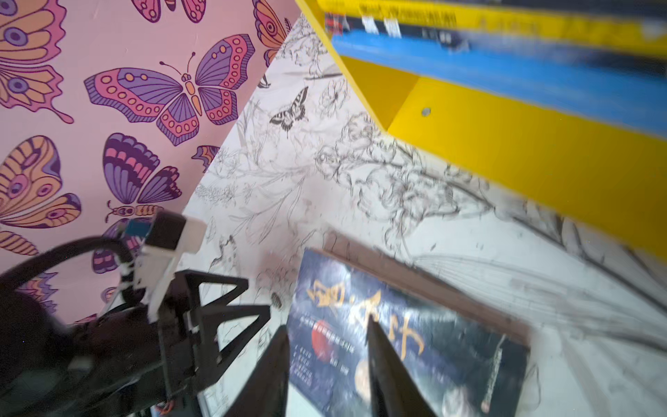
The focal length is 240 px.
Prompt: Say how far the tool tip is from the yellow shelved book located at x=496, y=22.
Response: 5.4 inches

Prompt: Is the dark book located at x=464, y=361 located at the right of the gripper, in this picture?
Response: Yes

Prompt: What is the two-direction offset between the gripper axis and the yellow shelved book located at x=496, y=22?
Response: 2.7 inches right, then 4.2 inches up

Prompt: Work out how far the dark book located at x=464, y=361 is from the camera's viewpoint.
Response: 7.5 inches

